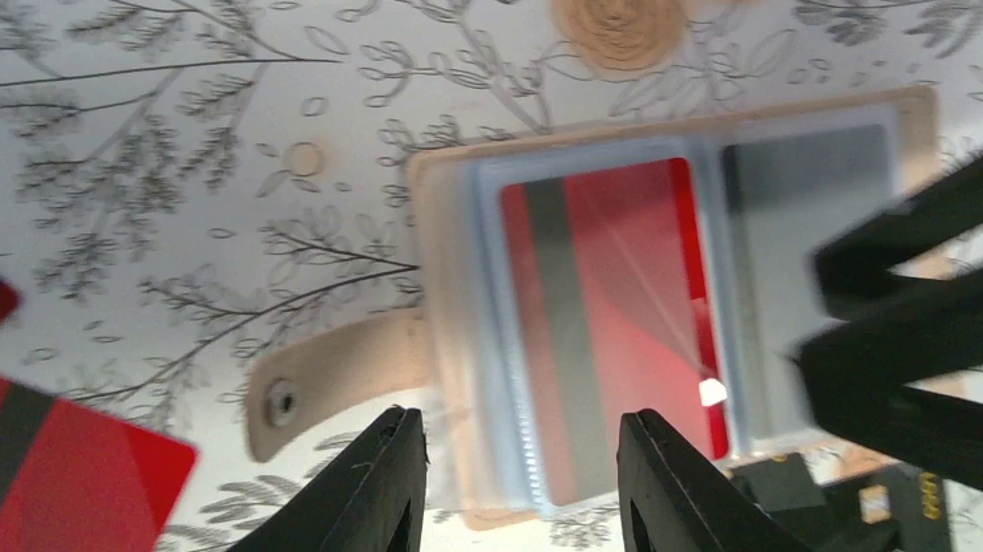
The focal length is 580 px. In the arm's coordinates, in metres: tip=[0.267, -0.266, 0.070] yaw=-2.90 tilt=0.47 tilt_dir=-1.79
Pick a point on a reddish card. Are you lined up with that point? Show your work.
Reddish card: at (599, 226)
Where the gripper would land: (478, 360)
Error right in the picture ≈ 0.032 m
Error up in the picture ≈ 0.035 m
Picture right, in the arm's axes = (cos(yaw), sin(yaw)) = (cos(-2.90), sin(-2.90)) = (-0.971, -0.239)
Picture up, in the arm's axes = (-sin(yaw), cos(yaw)) = (0.239, -0.971)
Move = error right · picture right + error up · picture up = 0.032 · (-0.971, -0.239) + 0.035 · (0.239, -0.971) = (-0.023, -0.042) m
New position = tip + move = (0.267, -0.266) + (-0.023, -0.042) = (0.244, -0.308) m
Distance to move = √((-0.023)² + (-0.042)²) = 0.048 m
Lined up (within 0.02 m)? 0.048 ≥ 0.02, so no
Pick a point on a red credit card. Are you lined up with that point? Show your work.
Red credit card: at (67, 479)
Where the gripper would land: (478, 360)
Error right in the picture ≈ -0.100 m
Error up in the picture ≈ -0.025 m
Picture right, in the arm's axes = (cos(yaw), sin(yaw)) = (cos(-2.90), sin(-2.90)) = (-0.971, -0.239)
Picture up, in the arm's axes = (-sin(yaw), cos(yaw)) = (0.239, -0.971)
Move = error right · picture right + error up · picture up = -0.100 · (-0.971, -0.239) + (-0.025) · (0.239, -0.971) = (0.091, 0.048) m
New position = tip + move = (0.267, -0.266) + (0.091, 0.048) = (0.358, -0.218) m
Distance to move = √(0.091² + 0.048²) = 0.103 m
Lined up (within 0.02 m)? 0.103 ≥ 0.02, so no
